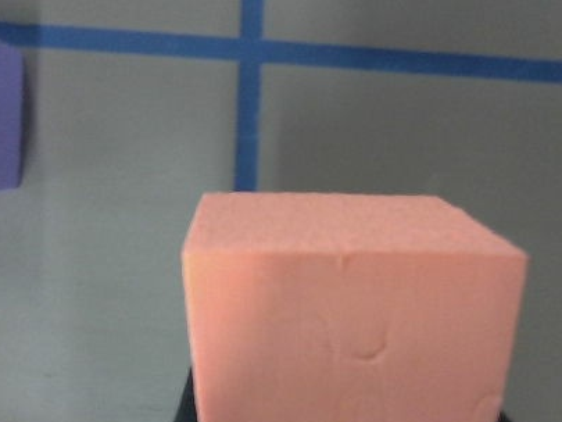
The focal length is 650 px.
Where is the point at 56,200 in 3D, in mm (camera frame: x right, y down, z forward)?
(-98, -4, 284)

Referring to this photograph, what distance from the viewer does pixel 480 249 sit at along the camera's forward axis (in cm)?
10.9

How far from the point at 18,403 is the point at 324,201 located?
8.03 inches

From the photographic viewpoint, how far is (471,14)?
283 millimetres

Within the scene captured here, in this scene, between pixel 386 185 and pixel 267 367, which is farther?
pixel 386 185

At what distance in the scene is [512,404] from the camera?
11.60 inches

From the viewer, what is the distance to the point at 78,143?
28.3 cm

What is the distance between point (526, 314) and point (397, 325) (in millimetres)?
208

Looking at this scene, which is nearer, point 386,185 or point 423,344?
point 423,344

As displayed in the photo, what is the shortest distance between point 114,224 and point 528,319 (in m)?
0.19

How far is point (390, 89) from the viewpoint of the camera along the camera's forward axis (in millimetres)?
285

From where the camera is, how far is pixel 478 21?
0.28 metres

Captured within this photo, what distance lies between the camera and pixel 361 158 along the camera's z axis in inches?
11.26

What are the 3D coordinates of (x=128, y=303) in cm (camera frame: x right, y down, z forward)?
(-6.8, 4.1, 28.8)

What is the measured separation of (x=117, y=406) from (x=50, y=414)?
0.03m

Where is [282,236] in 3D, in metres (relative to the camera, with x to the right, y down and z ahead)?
(0.000, 0.005, 0.114)

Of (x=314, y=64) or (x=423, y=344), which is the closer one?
(x=423, y=344)

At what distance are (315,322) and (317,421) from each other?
0.059ft

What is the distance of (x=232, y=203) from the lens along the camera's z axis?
0.15 meters

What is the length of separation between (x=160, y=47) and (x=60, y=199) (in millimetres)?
78

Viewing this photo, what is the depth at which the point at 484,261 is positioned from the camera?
4.20 inches
